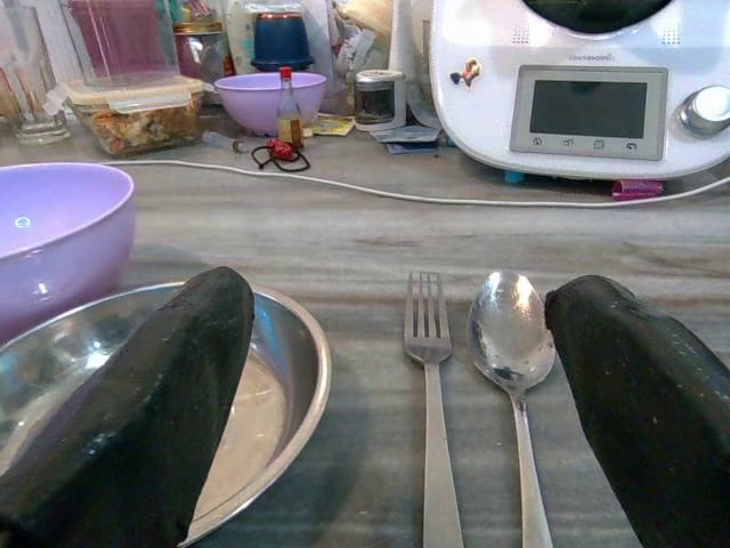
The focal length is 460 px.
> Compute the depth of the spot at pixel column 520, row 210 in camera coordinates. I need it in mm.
377 millimeters
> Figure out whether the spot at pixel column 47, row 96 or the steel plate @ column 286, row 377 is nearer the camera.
The steel plate @ column 286, row 377
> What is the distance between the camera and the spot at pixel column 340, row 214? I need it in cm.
37.5 centimeters
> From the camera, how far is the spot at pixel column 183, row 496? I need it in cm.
6.9 centimeters
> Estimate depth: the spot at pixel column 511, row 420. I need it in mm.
191 millimeters
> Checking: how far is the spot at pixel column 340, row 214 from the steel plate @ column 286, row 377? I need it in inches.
8.0 inches
